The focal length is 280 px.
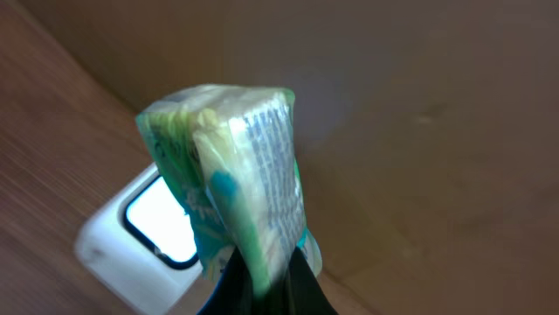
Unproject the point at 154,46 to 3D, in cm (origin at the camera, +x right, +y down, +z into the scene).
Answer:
(-12.7, -11.3, 29.1)

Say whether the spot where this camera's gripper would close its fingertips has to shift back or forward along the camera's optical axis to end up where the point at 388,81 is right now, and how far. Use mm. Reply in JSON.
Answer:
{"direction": "forward", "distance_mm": 105}

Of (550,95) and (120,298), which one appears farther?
(120,298)

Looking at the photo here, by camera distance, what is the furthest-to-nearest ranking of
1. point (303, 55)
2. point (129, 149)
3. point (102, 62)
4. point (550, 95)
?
1. point (102, 62)
2. point (129, 149)
3. point (303, 55)
4. point (550, 95)

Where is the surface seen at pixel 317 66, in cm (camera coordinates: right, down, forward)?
(3.1, -7.0, 21.9)

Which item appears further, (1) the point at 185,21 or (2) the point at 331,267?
(2) the point at 331,267

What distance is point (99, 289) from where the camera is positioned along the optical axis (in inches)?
9.21

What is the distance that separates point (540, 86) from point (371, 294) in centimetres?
28.1

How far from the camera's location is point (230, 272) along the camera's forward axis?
72 millimetres

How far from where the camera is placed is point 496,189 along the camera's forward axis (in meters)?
0.206

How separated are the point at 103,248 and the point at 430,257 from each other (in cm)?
28.6

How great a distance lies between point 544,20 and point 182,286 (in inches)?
10.89

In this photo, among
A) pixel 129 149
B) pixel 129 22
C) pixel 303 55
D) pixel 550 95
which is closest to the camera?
pixel 550 95

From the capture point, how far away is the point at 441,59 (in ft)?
0.582

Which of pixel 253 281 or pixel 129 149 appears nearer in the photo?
pixel 253 281

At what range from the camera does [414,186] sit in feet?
0.776

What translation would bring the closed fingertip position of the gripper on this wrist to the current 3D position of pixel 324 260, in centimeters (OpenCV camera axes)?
(5.9, 9.3, 25.4)

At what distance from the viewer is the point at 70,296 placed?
8.79 inches

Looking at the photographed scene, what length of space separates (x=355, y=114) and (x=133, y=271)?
8.24 inches

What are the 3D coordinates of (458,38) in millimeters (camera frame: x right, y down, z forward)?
(108, -70, 167)

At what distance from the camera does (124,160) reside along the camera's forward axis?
30.4 cm

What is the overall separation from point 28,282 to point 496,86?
0.357 metres

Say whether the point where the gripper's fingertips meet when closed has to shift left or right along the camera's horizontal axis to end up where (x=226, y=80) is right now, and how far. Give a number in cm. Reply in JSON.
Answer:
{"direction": "left", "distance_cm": 4.8}

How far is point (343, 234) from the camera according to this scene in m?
0.308

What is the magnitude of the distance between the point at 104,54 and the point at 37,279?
0.247m

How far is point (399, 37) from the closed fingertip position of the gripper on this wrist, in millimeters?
162

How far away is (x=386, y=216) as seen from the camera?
267mm
